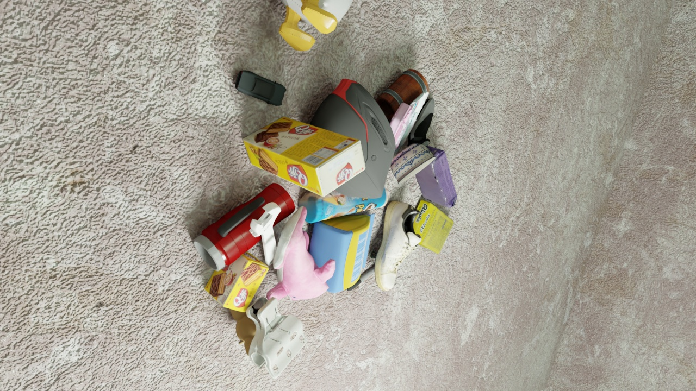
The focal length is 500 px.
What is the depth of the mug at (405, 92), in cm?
120.8
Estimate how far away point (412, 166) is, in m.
1.218
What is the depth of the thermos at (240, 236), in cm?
98.3
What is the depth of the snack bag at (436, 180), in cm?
136.8
